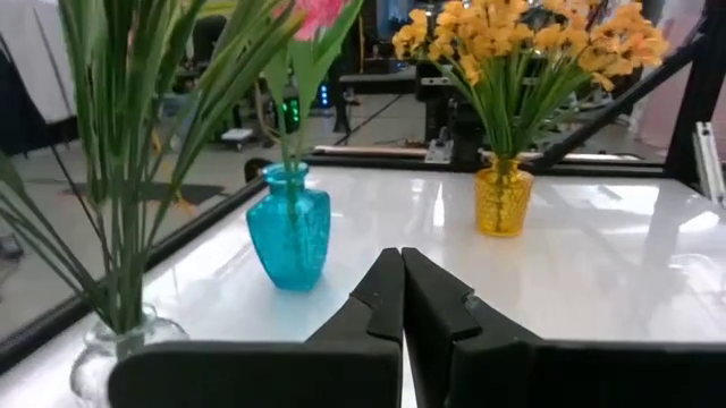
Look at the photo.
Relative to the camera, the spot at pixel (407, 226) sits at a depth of 53 centimetres.
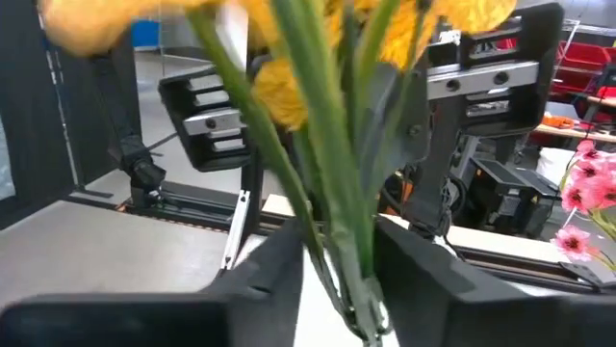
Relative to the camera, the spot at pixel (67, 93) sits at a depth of 201 centimetres.
